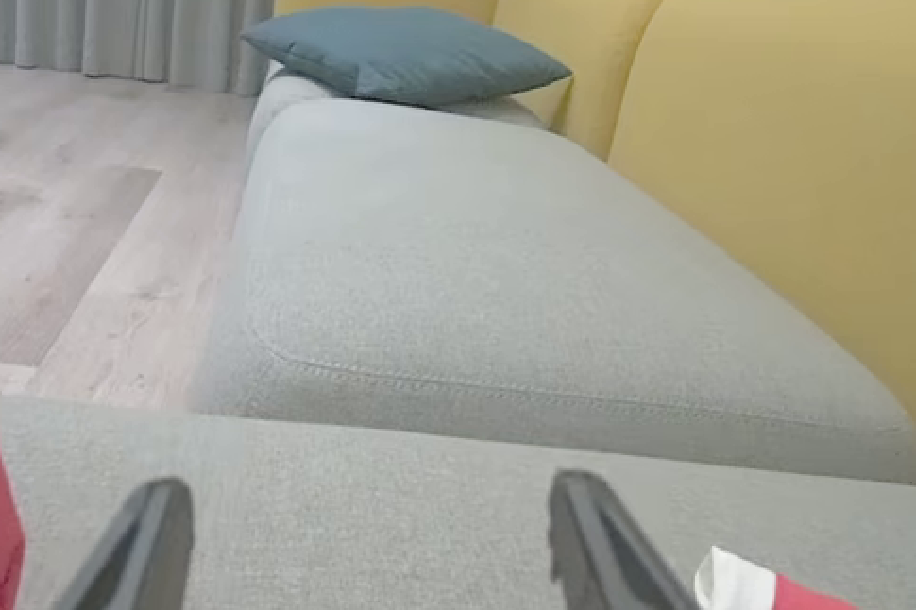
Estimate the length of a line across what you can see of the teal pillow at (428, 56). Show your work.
True size ≈ 53.7 cm
Edges: (267, 56), (548, 56)
Apparent size = 548 - 267 = 281 px
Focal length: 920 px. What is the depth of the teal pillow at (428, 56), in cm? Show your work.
Depth = focal length * true size / apparent size = 920 * 53.7 / 281 = 175.8 cm
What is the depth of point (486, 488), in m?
0.435
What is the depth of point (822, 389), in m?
0.706
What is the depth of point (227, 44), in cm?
346.6
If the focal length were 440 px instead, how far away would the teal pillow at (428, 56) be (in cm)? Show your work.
Depth = focal length * true size / apparent size = 440 * 53.7 / 281 = 84.1 cm
